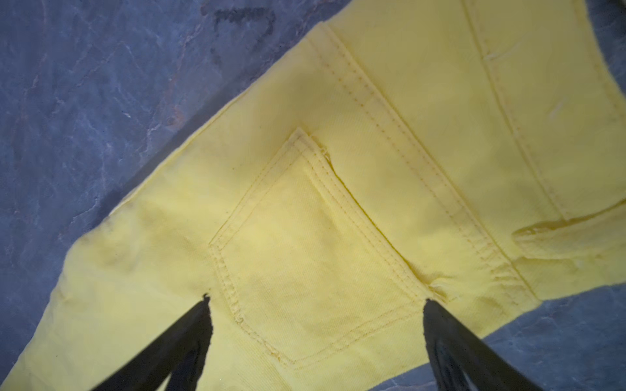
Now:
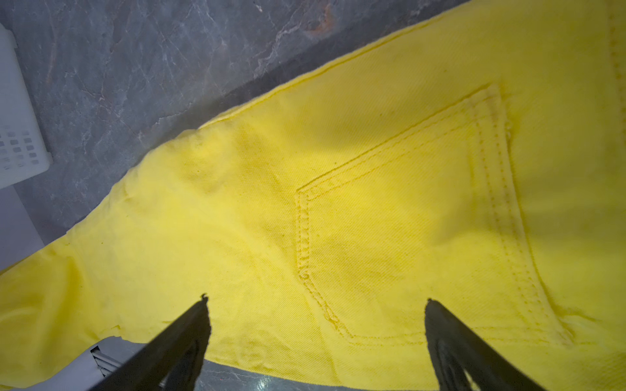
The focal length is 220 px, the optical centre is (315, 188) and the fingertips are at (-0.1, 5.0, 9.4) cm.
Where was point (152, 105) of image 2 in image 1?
[64, 207]
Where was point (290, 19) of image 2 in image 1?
[152, 119]
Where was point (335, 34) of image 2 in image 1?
[187, 124]
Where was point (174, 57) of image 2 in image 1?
[72, 164]
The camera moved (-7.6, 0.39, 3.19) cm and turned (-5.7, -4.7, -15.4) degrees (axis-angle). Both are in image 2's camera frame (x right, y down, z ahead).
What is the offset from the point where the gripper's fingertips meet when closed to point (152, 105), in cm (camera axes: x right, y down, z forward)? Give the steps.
In image 1: (64, 207)
Lens distortion: small
Without the rotation = (64, 207) rotated by (5.7, 4.7, 15.4) degrees = (106, 125)
Parallax in x = 106 - 152 = -46 px
Pixels from centre = 106 - 315 = -209 px
Depth = (focal length * move right - pixels from centre * move ahead) / parallax = (220 * (-7.6) - (-209) * 3.19) / (-46) = (-1672 - (-666.71)) / (-46) = -1005.29 / (-46) = 21.9 cm
Right of the camera: about -16.2 cm
Down from the camera: about -7.8 cm
From the fingertips = (right, down, depth) - fingertips = (-16.2, -7.8, 21.9) - (-0.1, 5.0, 9.4) = (-16.1, -12.8, 12.5) cm
If I closed now, would that point be between the fingertips? no
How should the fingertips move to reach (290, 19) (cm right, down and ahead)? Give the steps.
In image 1: (152, 119)
Lens distortion: small
Without the rotation = (152, 119) rotated by (5.7, 4.7, 15.4) degrees = (198, 60)
Parallax in x = 198 - 290 = -92 px
Pixels from centre = 198 - 315 = -117 px
Depth = (focal length * move right - pixels from centre * move ahead) / parallax = (220 * (-7.6) - (-117) * 3.19) / (-92) = (-1672 - (-373.23)) / (-92) = -1298.77 / (-92) = 14.1 cm
Right of the camera: about -1.6 cm
Down from the camera: about -10.1 cm
From the fingertips = (right, down, depth) - fingertips = (-1.6, -10.1, 14.1) - (-0.1, 5.0, 9.4) = (-1.5, -15.1, 4.7) cm
If I closed now, would that point be between the fingertips? no
